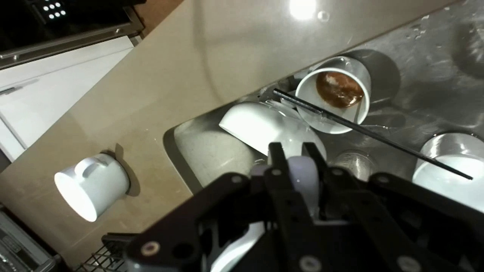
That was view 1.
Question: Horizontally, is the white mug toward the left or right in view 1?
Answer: left

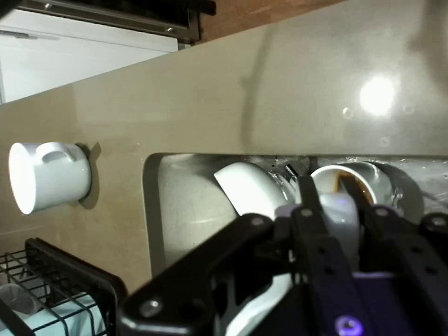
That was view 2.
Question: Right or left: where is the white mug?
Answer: left

